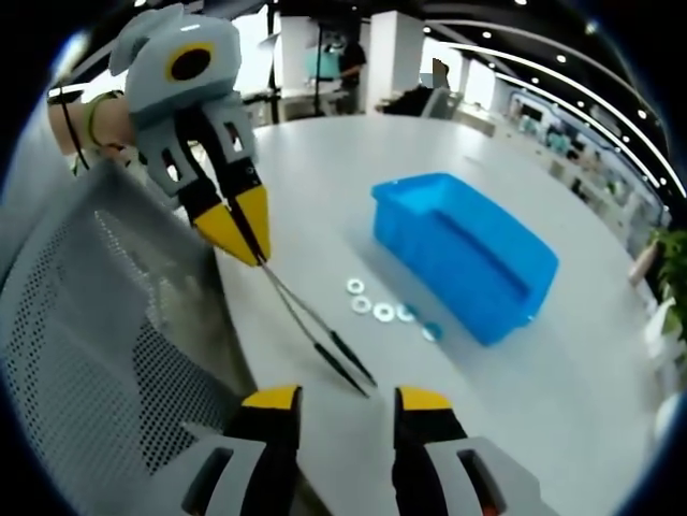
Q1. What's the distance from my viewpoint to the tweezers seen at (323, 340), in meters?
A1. I'd estimate 0.158 meters.

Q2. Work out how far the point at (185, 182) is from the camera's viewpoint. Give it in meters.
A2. 0.102 meters or so.

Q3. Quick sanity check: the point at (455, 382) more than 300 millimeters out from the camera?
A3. No

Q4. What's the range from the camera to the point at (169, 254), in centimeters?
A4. 16.3 centimeters or so.

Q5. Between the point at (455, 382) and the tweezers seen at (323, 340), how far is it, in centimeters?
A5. Approximately 10.2 centimeters.

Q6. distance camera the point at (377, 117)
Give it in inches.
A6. It's 26.5 inches away.

